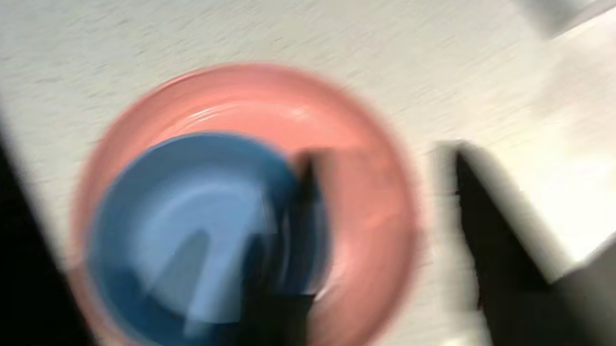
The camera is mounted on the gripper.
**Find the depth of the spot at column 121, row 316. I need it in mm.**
about 228 millimetres

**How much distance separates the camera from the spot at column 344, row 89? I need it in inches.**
about 13.0 inches

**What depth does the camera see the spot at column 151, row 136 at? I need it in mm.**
about 296 millimetres

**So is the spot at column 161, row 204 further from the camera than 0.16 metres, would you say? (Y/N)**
Y

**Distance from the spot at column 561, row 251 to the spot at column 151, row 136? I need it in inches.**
about 11.7 inches

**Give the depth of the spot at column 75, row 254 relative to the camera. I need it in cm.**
about 25.9 centimetres

